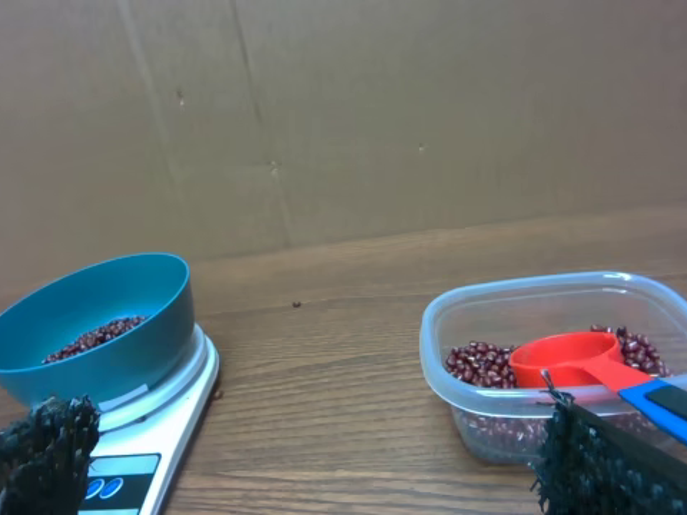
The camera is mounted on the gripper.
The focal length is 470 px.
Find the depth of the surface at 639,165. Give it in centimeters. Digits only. 56.4
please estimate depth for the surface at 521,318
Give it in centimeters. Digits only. 34.1
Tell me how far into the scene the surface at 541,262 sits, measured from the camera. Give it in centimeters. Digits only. 49.8
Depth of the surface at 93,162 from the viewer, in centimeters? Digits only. 63.1
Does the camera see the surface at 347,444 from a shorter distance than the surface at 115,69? yes
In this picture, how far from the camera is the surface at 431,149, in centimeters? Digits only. 58.1
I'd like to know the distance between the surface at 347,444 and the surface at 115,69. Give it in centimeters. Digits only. 53.4
